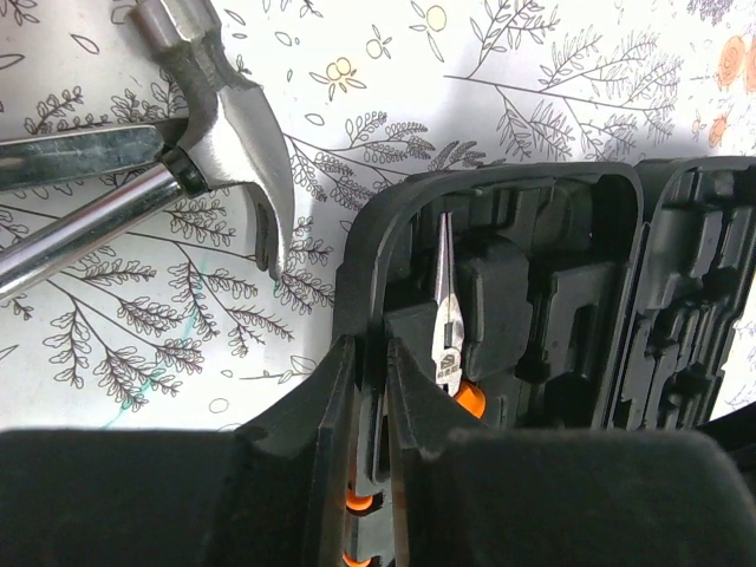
Query: Would moving the gripper 40 mm in its pointing direction leave it still before the hammer?
Result: No
Query: How far do I need to slide sideways to line up with the hammer? Measure in millimeters.
Result: Left by 33 mm
